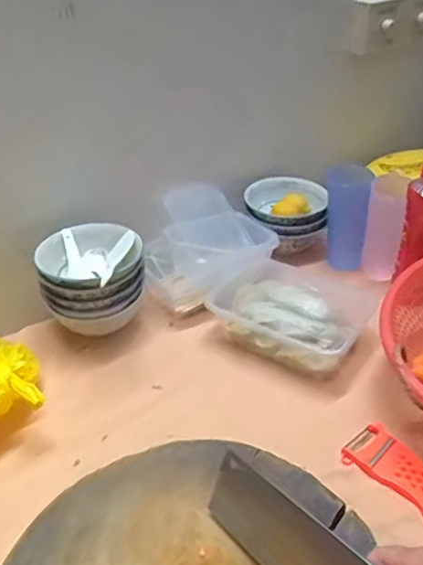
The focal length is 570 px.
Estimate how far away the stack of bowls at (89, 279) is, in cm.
83.7
